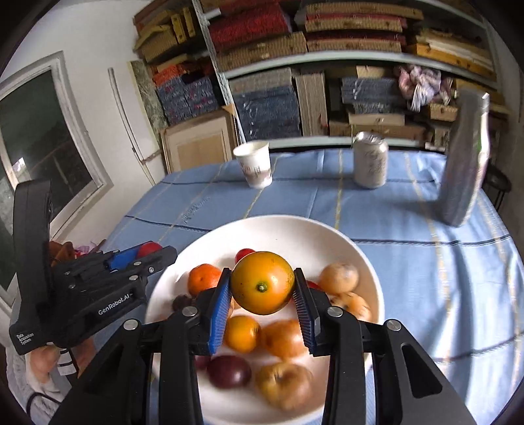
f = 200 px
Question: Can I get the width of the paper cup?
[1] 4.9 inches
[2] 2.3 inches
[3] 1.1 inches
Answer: [2]

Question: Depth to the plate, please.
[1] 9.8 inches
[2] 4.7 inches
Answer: [1]

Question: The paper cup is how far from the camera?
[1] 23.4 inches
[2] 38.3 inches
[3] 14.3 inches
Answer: [3]

